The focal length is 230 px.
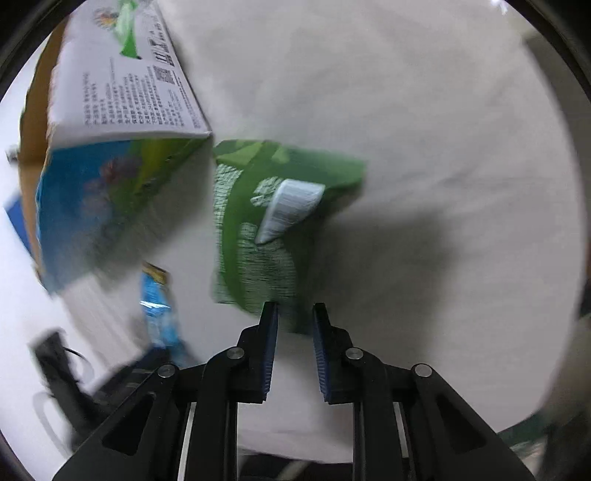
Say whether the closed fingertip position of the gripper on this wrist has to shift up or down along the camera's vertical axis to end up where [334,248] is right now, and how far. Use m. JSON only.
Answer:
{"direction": "up", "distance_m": 0.038}

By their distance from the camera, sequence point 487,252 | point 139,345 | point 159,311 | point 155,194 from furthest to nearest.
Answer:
point 139,345 > point 159,311 > point 155,194 > point 487,252

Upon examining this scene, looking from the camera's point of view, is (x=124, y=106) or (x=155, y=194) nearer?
(x=124, y=106)

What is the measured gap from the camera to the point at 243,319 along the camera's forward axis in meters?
0.163

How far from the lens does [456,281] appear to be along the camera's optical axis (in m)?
0.106

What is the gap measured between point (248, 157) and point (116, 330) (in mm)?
395

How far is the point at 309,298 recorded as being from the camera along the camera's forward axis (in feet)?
0.453

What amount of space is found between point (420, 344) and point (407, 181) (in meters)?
0.104

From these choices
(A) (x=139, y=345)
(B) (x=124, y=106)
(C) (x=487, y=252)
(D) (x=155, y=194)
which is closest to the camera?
(B) (x=124, y=106)

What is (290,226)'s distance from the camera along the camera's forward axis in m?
0.113

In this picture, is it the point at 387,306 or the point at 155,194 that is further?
the point at 155,194

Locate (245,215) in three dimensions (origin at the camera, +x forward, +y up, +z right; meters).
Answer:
(0.113, 0.019, -0.025)

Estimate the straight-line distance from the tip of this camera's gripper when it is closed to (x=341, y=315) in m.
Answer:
0.030

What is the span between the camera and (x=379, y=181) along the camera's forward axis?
0.340 feet

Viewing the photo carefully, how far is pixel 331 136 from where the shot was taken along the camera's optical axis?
0.104m

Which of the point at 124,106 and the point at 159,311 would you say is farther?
the point at 159,311

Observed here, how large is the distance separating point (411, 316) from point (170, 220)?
0.183 m

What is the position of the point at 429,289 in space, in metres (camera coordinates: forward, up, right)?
(0.113, -0.022, 0.078)

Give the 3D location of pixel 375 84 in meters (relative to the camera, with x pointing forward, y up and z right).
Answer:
(0.087, 0.085, 0.041)

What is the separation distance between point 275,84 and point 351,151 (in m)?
0.058

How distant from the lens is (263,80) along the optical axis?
0.334ft

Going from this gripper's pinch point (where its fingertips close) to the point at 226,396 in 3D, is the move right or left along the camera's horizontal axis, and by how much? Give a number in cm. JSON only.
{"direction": "left", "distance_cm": 2.0}

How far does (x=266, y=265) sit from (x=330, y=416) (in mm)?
172

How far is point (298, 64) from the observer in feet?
0.305

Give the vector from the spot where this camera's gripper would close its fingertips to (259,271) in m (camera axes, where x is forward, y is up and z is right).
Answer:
(-0.005, 0.026, -0.020)

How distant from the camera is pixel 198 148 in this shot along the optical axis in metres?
0.130

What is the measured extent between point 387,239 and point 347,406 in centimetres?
15.4
